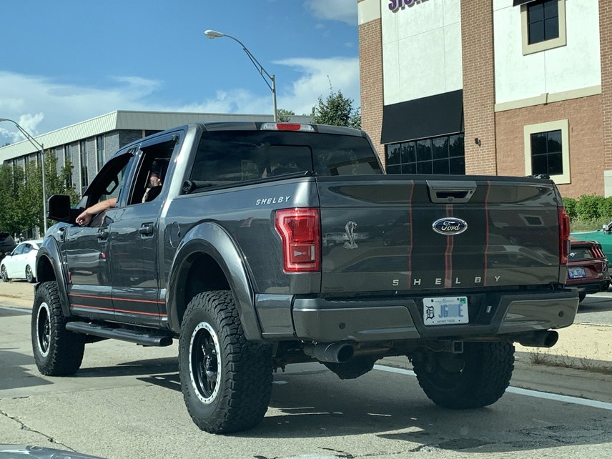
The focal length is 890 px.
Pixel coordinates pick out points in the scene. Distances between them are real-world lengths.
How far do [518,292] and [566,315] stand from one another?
0.40 meters

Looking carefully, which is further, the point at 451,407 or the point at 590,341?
the point at 590,341

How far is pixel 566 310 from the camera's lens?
6201 mm

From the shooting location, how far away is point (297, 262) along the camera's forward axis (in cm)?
542

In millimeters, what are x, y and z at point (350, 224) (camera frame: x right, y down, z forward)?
(274, -28, 5492)

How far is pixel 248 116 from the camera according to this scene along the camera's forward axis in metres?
71.1

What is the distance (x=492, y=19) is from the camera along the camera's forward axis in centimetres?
3129

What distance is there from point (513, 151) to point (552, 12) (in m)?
4.80

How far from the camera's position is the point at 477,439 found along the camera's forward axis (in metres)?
6.03

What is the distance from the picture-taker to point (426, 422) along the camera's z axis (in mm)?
6672

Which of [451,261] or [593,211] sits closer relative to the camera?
[451,261]

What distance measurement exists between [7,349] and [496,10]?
23.9 meters

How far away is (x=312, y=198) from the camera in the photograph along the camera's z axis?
17.7 feet

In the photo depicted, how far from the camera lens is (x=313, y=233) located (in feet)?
17.8

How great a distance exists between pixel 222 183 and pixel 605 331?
6.35m

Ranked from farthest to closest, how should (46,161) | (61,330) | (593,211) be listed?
(46,161)
(593,211)
(61,330)

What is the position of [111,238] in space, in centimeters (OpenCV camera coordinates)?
(-171, 8, 782)

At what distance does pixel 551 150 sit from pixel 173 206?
24898 mm

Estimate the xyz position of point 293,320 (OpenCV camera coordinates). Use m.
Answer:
(-0.08, 0.55, 5.43)

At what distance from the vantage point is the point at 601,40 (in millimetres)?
27757

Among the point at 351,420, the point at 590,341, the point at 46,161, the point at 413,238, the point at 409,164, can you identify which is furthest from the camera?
the point at 46,161

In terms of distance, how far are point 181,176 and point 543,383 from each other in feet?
12.5

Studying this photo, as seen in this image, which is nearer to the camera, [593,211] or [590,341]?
[590,341]
